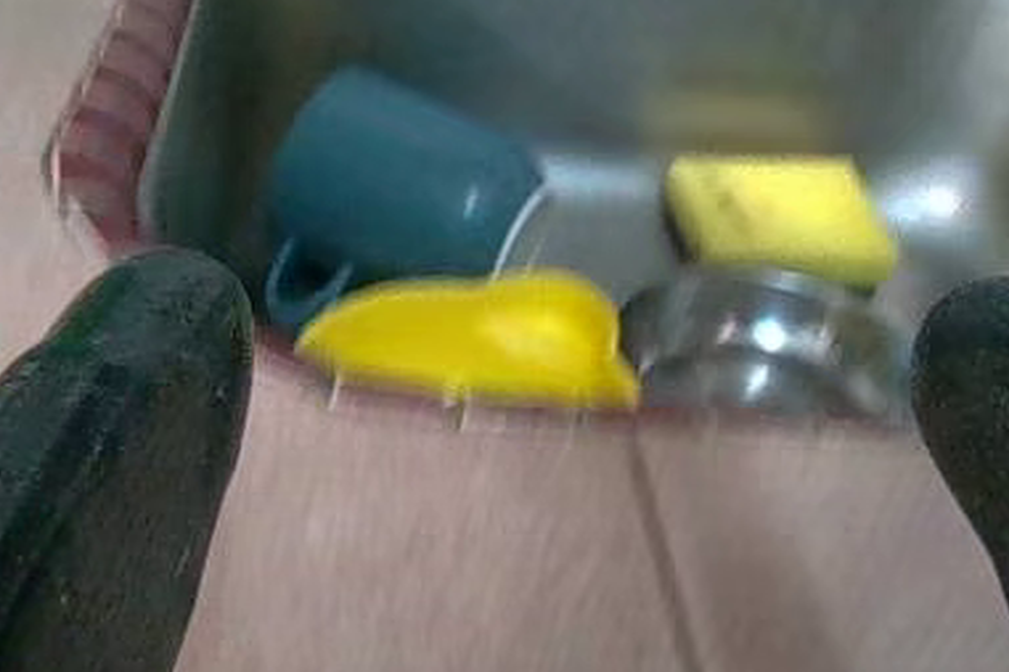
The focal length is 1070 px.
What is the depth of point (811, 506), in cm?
16.2
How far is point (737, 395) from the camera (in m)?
0.439
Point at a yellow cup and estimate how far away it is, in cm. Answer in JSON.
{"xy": [467, 337], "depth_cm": 34.9}
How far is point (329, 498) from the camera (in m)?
0.146
